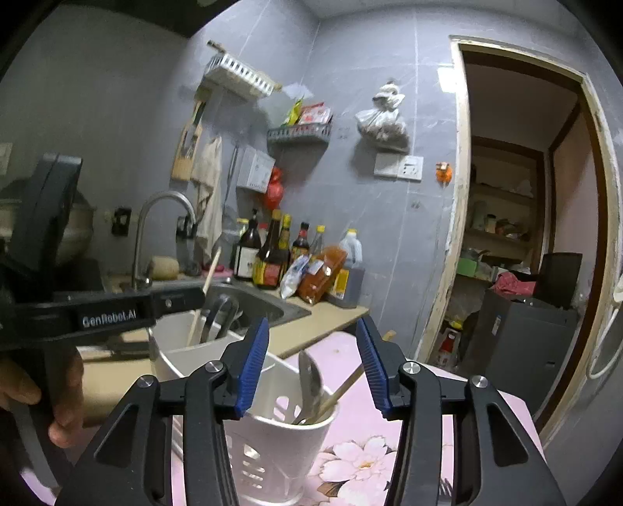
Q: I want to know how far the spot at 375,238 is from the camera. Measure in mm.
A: 785 mm
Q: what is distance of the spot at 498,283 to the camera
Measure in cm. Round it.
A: 132 cm
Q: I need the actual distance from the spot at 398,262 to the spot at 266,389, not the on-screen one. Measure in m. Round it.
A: 0.67 m
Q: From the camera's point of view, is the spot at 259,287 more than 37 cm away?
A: Yes
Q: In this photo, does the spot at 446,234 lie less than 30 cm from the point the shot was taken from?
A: No
